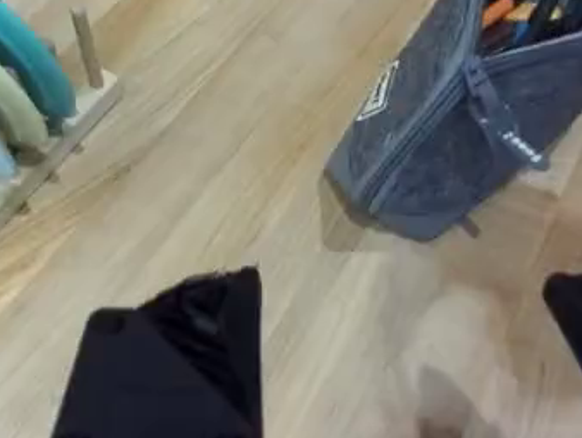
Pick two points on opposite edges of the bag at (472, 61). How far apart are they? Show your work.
Physical size ~ 10.7 cm
Edge pixels: (423, 20), (561, 135)
Size in pixels = sqrt((561 - 423)**2 + (135 - 20)**2) = 180 px
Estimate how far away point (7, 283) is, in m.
0.328
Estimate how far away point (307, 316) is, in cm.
33.1
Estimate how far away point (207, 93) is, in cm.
40.1
